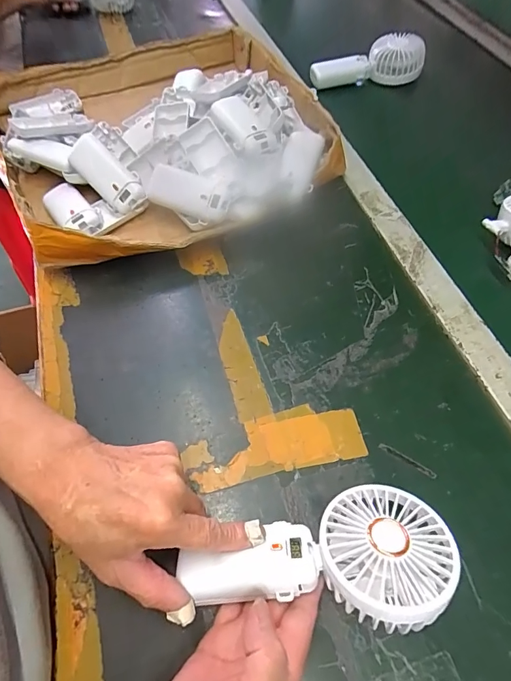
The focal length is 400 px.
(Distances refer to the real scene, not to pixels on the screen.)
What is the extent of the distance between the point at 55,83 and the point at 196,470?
0.580 metres

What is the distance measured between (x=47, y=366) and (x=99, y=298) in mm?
91

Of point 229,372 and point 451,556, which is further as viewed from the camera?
point 229,372

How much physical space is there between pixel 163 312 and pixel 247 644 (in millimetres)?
299

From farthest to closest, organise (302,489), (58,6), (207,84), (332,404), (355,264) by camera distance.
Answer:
(58,6)
(207,84)
(355,264)
(332,404)
(302,489)

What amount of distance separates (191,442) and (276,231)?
0.254 metres

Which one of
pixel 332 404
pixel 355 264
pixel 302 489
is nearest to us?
pixel 302 489

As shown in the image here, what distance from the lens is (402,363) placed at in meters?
0.391

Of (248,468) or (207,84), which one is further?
(207,84)

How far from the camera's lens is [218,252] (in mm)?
449

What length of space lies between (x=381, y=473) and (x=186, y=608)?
0.184 metres

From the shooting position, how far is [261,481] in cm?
33.4

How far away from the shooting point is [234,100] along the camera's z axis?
485 mm

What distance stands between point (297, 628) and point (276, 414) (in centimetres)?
16.3

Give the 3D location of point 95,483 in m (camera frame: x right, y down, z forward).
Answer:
(-0.098, 0.088, 0.241)

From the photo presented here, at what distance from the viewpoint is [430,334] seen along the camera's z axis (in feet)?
1.328

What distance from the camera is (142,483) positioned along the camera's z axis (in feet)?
0.796

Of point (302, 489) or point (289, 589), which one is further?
point (302, 489)

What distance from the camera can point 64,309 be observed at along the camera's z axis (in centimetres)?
42.1

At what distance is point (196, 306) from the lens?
1.396 ft

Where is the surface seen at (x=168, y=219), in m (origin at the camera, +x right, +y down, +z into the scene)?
(-0.100, -0.140, 0.458)

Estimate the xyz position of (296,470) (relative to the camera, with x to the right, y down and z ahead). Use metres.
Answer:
(0.036, 0.111, 0.338)

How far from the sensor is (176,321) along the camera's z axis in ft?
1.360
